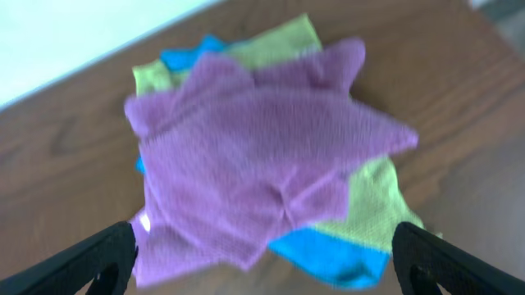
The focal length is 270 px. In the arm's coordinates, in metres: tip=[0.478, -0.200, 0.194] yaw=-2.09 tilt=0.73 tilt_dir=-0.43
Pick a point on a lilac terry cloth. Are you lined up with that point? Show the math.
Lilac terry cloth: at (259, 138)
Spot straight below the gripper: (275, 233)
Offset right in the picture: about -0.011 m
Offset up in the picture: about 0.080 m
Picture right, in the arm's axes = (cos(yaw), sin(yaw)) = (cos(-2.09), sin(-2.09)) = (-0.496, -0.868)
Picture up, in the arm's axes = (-sin(yaw), cos(yaw)) = (0.868, -0.496)
Move = offset right * picture right + offset up * picture up = -0.011 * (-0.496, -0.868) + 0.080 * (0.868, -0.496) = (0.075, -0.030) m
Target = tip + move = (0.478, -0.200) + (0.075, -0.030) = (0.553, -0.230) m
Length of the move = sqrt(0.075^2 + (-0.030)^2) = 0.081 m
Lined up (within 0.02 m)? 0.081 >= 0.02, so no
